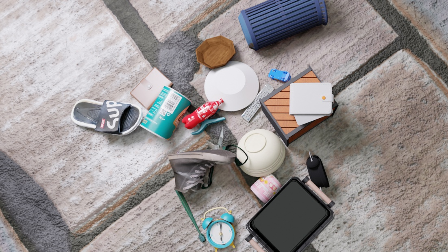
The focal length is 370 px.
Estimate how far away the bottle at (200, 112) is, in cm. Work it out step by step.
Opposite edges: (184, 125), (223, 100)
Physical size parallel to the image plane ≈ 14.2 cm
Size in the image = sqrt((223 - 184)^2 + (125 - 100)^2) = 46 px
Depth = focal length * physical size / size in the image = 370 * 14.2 / 46 = 114.2 cm
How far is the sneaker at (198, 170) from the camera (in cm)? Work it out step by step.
Opposite edges: (172, 168), (235, 156)
Physical size parallel to the image plane ≈ 19.0 cm
Size in the image = sqrt((235 - 172)^2 + (168 - 156)^2) = 64 px
Depth = focal length * physical size / size in the image = 370 * 19.0 / 64 = 109.8 cm
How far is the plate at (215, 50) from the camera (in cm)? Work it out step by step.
Opposite edges: (195, 52), (235, 52)
Physical size parallel to the image plane ≈ 12.7 cm
Size in the image = 235 - 195 = 40 px
Depth = focal length * physical size / size in the image = 370 * 12.7 / 40 = 117.5 cm
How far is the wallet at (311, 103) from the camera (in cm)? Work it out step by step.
Opposite edges: (289, 102), (333, 102)
Physical size parallel to the image plane ≈ 12.0 cm
Size in the image = 333 - 289 = 44 px
Depth = focal length * physical size / size in the image = 370 * 12.0 / 44 = 100.9 cm
